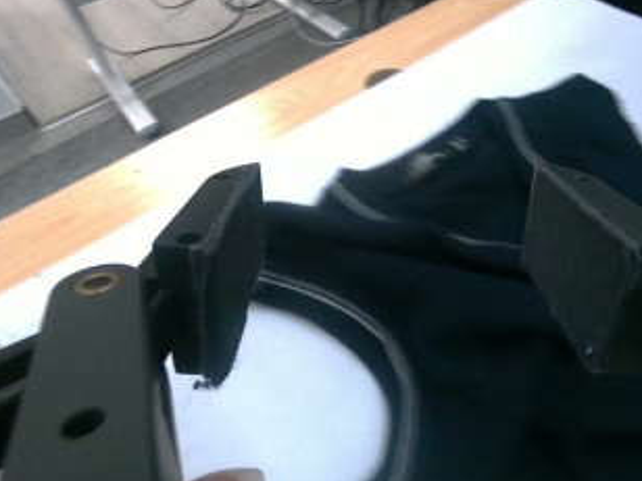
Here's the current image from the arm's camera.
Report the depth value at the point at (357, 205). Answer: 32 cm from the camera.
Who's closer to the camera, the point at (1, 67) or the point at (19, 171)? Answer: The point at (19, 171) is closest.
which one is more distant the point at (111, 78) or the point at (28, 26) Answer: The point at (28, 26) is the more distant one.
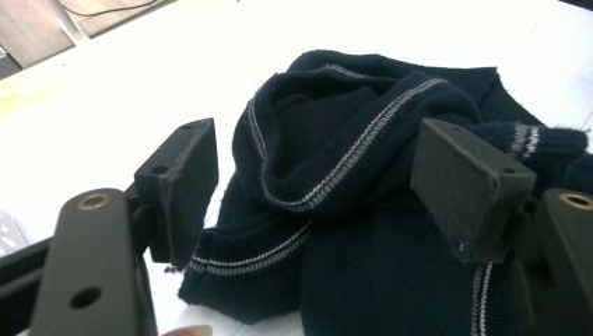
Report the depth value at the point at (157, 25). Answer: 40 cm from the camera.
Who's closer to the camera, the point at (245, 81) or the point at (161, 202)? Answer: The point at (161, 202) is closest.
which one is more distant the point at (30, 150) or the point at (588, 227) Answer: The point at (30, 150) is the more distant one.
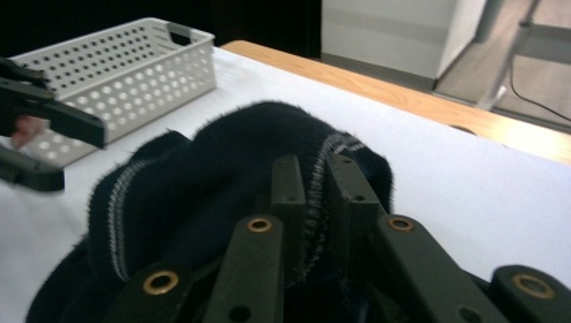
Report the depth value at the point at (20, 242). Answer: 29 cm from the camera.
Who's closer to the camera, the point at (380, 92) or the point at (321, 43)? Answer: The point at (380, 92) is closest.
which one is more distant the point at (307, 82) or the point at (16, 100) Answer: The point at (307, 82) is the more distant one.
